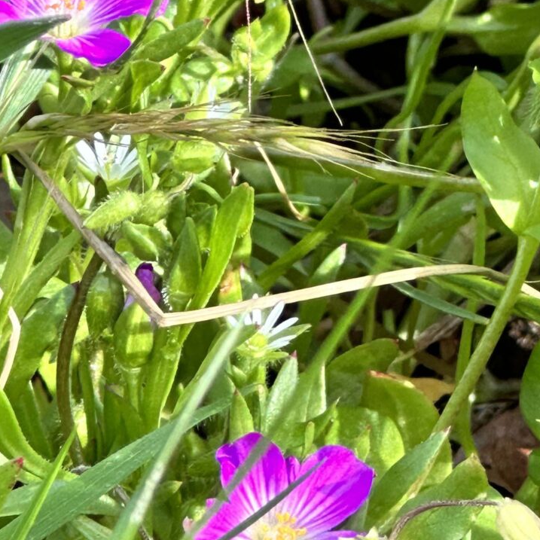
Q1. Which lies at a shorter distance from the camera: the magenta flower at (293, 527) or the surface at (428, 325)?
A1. The magenta flower at (293, 527).

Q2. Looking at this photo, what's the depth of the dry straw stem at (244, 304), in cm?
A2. Roughly 21.2 cm.

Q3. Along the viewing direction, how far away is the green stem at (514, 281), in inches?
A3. Roughly 9.2 in.

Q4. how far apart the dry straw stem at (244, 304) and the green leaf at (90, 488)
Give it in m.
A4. Roughly 0.032 m.

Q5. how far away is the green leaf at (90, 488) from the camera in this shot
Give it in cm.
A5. Roughly 20.0 cm.

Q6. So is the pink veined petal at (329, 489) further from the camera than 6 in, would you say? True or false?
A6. True.

